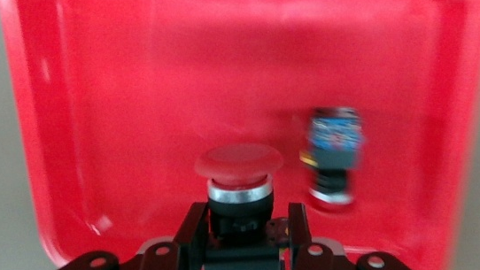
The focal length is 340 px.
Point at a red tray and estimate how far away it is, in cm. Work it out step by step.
Position in the image: (154, 57)
Edge pixels: (16, 100), (474, 120)
Size in the image = √((474 − 16)² + (120 − 100)²) = 458 px
Real size ≈ 33.0 cm
Depth = focal length × real size / size in the image = 340 × 33.0 / 458 = 24.5 cm
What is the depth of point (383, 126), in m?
0.27
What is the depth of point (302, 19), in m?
0.25
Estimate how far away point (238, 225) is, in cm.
13.8
